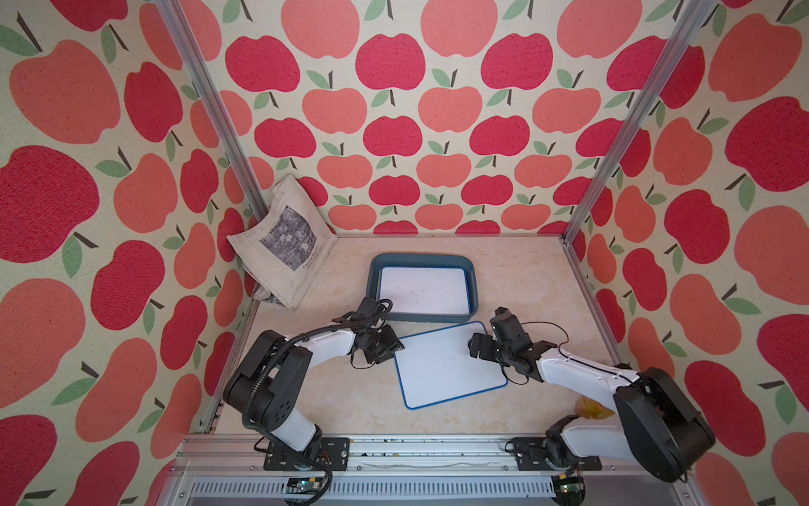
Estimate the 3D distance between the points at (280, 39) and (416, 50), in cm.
34.2
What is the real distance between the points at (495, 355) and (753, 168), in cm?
64.2
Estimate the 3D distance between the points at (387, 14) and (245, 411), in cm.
89.9
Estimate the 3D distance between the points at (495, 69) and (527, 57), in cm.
8.2
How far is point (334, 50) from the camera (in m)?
0.800
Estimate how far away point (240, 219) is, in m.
1.058
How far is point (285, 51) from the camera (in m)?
0.796
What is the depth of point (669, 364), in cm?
78.2
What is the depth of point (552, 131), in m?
0.961
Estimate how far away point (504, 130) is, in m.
0.964
